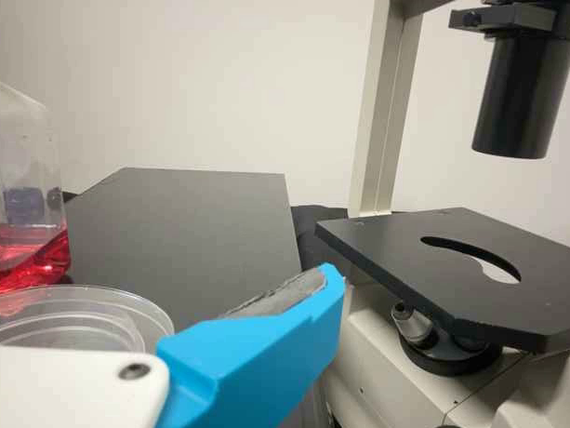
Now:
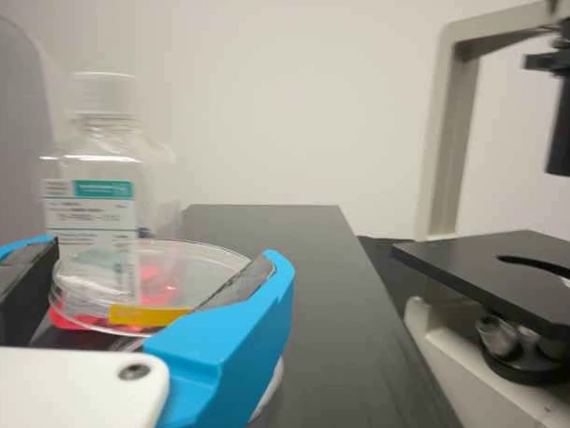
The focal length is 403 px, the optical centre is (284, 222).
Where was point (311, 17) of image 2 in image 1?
out of view
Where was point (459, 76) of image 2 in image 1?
[398, 35]
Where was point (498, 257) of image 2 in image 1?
[423, 238]
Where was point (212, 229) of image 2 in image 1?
[135, 197]
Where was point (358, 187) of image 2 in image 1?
[316, 155]
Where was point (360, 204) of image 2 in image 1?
[318, 172]
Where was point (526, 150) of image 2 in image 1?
hidden
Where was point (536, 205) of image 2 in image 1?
[491, 178]
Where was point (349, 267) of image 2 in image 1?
[270, 245]
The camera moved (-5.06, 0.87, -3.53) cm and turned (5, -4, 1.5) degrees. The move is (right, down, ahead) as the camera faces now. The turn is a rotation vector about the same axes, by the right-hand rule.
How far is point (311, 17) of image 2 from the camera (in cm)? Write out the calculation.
In image 1: out of view, so can't triangulate
Depth by eye ≈ 107.9 cm
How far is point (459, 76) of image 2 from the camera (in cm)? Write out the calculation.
In image 1: (398, 35)
Lens distortion: small
With the camera's turn undone = (398, 35) rotated by (-5, 4, -1.5) degrees = (420, 69)
Disparity in x = 420 - 459 = -39 px
Pixels from centre = 420 - 284 = 136 px
Depth = (focal length · move right - pixels from centre · move ahead) / disparity = (403 · (-5.06) - 136 · (-3.53)) / (-39) = (-2039.18 - (-480.08)) / (-39) = -1559.1 / (-39) = 40.0 cm
